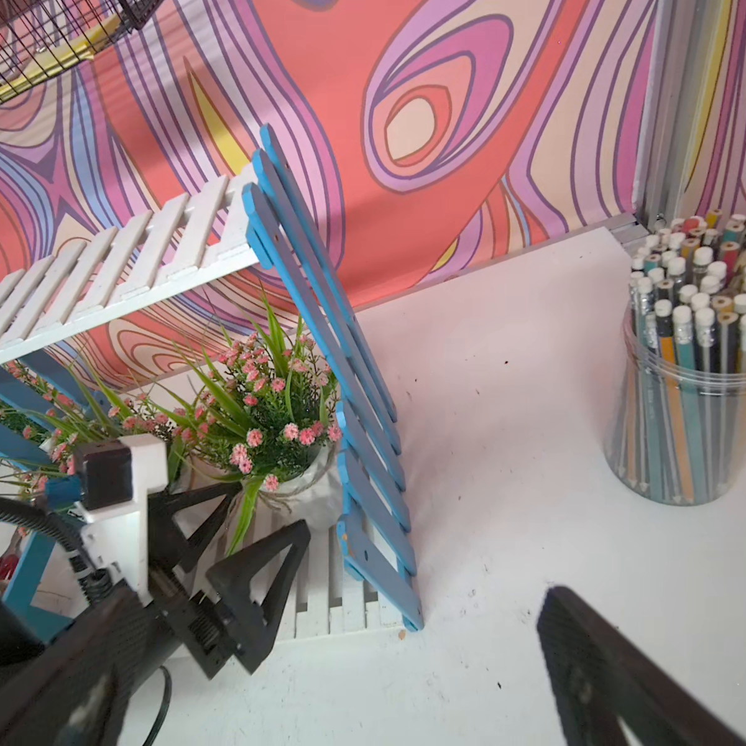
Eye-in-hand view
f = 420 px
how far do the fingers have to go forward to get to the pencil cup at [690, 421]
approx. 0.153 metres
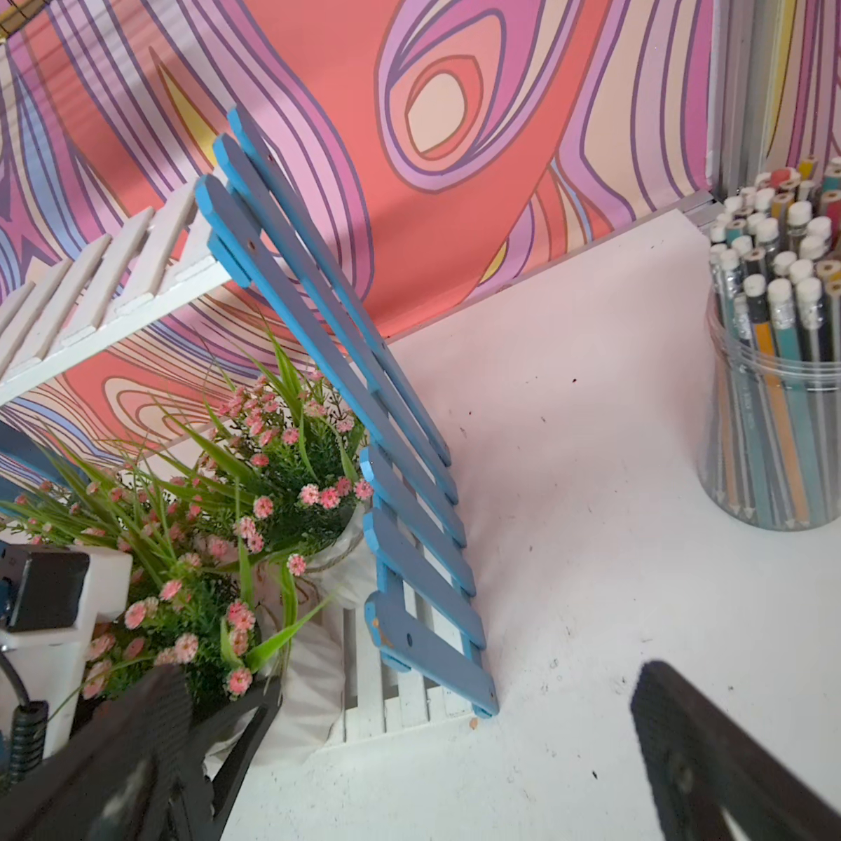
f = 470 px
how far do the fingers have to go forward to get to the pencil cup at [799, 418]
approx. 0.139 metres
